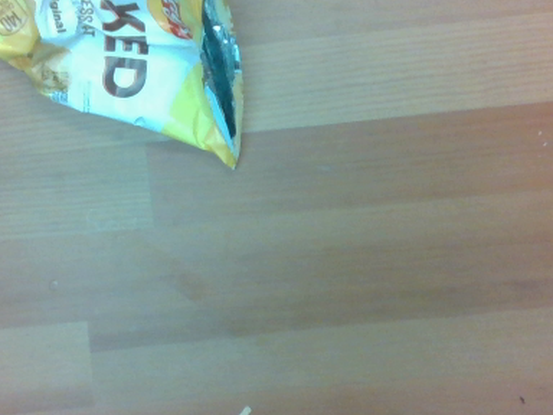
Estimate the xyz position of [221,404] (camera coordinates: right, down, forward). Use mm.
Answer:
(-28, 99, 444)

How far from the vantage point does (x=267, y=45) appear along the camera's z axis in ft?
1.461

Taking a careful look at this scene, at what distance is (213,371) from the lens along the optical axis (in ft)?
1.456

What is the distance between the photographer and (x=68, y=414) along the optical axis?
1.446ft

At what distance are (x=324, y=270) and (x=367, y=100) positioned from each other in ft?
0.292

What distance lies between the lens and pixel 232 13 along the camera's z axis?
1.460ft

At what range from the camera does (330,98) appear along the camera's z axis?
0.446 meters

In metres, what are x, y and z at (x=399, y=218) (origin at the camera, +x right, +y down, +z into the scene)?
(0.062, 0.005, 0.447)

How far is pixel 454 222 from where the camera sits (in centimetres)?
44.8

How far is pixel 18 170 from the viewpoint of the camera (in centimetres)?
44.2

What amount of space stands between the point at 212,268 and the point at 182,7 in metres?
0.132

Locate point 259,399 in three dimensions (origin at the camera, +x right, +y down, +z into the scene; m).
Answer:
(-0.009, 0.097, 0.444)

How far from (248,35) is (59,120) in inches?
4.20

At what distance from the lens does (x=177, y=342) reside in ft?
1.454

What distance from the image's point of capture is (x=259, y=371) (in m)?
0.444

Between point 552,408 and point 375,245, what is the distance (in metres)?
0.117

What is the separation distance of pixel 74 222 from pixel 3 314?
0.059 meters

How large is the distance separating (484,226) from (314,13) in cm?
13.8
